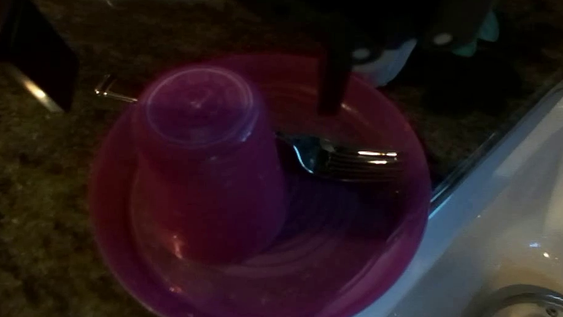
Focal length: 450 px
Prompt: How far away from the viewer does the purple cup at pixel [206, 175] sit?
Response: 18.1cm.

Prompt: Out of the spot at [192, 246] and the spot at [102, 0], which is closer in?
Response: The spot at [192, 246].

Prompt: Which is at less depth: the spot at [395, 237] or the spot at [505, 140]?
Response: The spot at [395, 237].

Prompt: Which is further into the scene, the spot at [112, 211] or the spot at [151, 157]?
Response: The spot at [112, 211].

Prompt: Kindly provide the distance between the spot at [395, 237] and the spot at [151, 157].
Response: 13.1cm.

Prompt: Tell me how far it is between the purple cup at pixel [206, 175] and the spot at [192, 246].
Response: 5.9cm.

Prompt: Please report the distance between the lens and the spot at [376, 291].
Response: 21.7cm.

